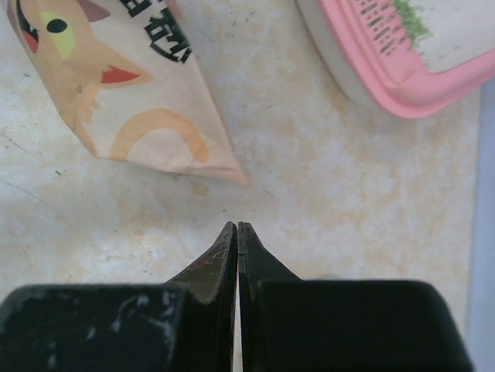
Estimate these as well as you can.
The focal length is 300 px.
### Could the gripper sweep through the whole right half of the photo and hit the beige printed paper bag near (114, 61)?
no

### Which side edge of the frame is the litter box near (410, 57) farthest from: right or left?
left

### Pulling the beige printed paper bag near (114, 61) to centre it in the picture: is the leading edge its left or right side?
right

